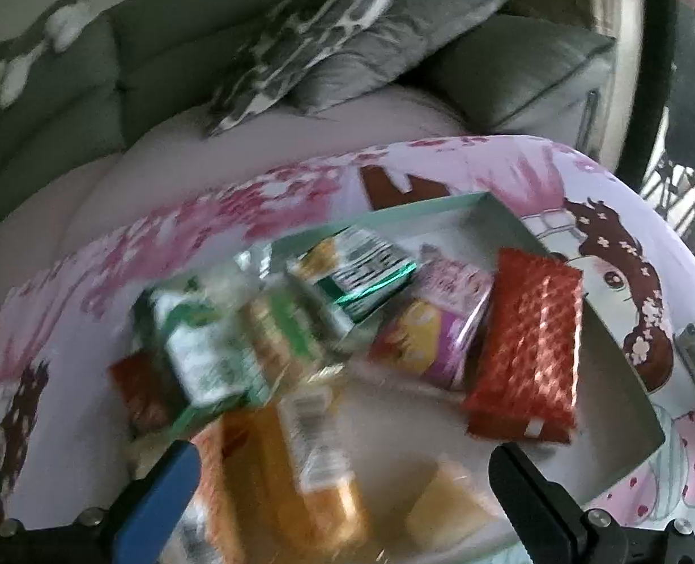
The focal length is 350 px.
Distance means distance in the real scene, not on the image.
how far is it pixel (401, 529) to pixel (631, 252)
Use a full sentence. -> Pixel (631, 252) lies at a distance from pixel (401, 529) of about 29.6 centimetres.
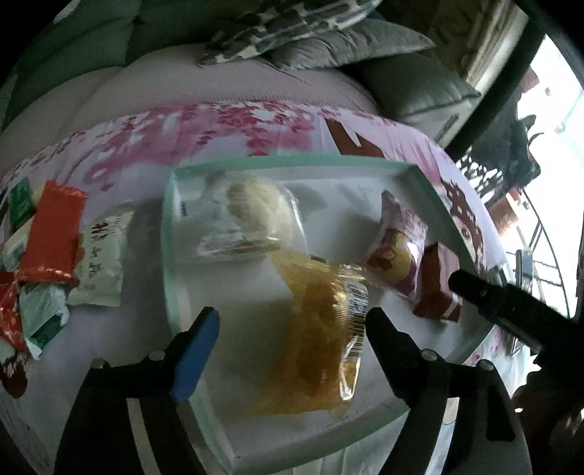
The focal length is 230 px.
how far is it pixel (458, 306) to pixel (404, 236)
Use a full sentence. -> Pixel (404, 236) lies at a distance from pixel (458, 306) of about 9.4 centimetres.
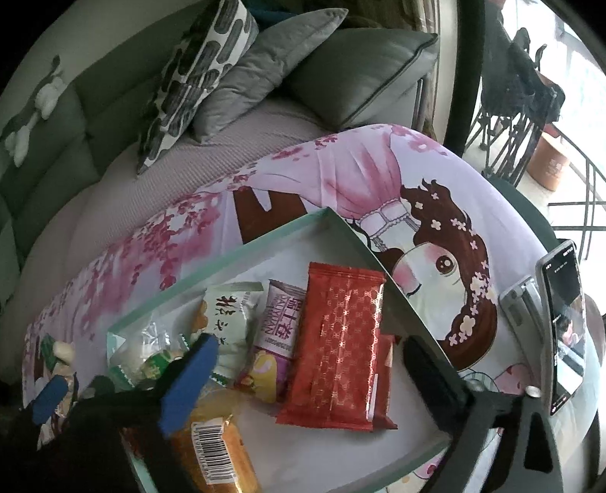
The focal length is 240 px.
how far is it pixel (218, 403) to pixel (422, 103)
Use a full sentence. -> Pixel (422, 103) lies at a distance from pixel (218, 403) of about 59.6 centimetres.
